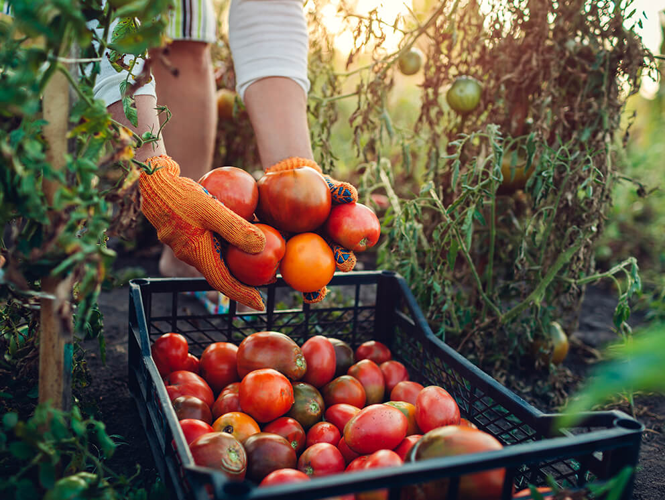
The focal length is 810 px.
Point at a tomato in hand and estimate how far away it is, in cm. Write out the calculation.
Position in the image: (259, 261)
Edges: (235, 277), (283, 238)
Size in the image = sqrt((283 - 235)^2 + (277 - 238)^2) = 62 px
Actual size ≈ 6.8 cm
Distance = focal length * actual size / size in the image = 810 * 6.8 / 62 = 88.8 cm
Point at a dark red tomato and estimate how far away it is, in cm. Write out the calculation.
Position in the image: (293, 200)
Edges: (259, 198), (331, 201)
Size in the image = sqrt((331 - 259)^2 + (201 - 198)^2) = 72 px
Actual size ≈ 8.2 cm
Distance = focal length * actual size / size in the image = 810 * 8.2 / 72 = 92.2 cm
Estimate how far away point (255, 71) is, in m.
1.125
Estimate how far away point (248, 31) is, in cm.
114.0
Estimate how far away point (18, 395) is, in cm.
92.9
